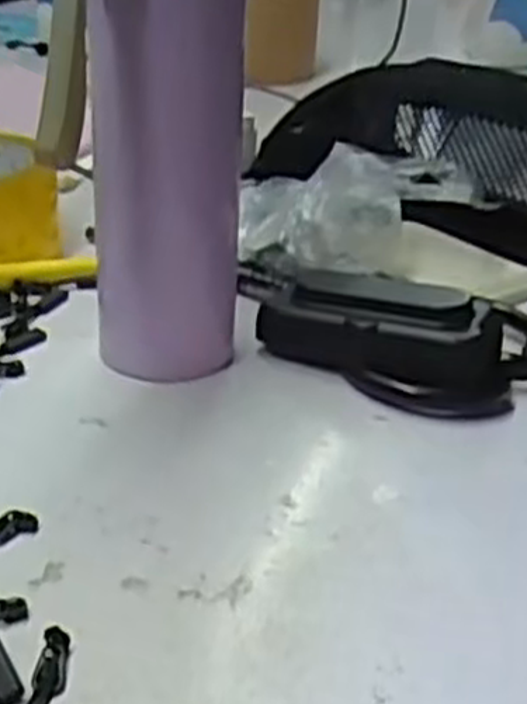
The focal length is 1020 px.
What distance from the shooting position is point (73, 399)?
451 mm

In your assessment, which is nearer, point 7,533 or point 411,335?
point 7,533

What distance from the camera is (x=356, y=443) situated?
0.433m

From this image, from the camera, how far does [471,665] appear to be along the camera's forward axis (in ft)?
1.063

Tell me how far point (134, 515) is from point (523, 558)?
14.2cm

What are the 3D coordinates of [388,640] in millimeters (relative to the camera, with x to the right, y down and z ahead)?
(40, 93, 329)

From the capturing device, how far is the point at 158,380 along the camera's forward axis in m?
0.470

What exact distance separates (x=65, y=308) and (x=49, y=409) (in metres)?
0.097

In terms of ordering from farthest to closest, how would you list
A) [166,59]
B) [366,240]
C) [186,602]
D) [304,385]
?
[366,240], [304,385], [166,59], [186,602]

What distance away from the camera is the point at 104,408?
44.5cm

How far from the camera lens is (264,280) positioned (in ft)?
1.822

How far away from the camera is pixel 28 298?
1.746ft

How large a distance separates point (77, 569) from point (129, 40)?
20.7cm

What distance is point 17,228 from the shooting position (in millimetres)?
562

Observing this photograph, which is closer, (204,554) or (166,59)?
(204,554)

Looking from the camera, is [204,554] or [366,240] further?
[366,240]

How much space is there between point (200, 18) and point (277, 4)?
0.516 m

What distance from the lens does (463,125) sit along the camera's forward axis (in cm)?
60.2

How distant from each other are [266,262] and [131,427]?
0.162 meters

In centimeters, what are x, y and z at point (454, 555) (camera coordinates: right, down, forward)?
(6.8, 7.3, 37.0)

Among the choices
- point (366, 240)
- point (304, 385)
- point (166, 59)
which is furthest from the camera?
point (366, 240)

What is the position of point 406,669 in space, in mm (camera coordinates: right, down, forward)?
(45, 100, 319)

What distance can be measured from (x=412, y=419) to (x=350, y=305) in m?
0.060
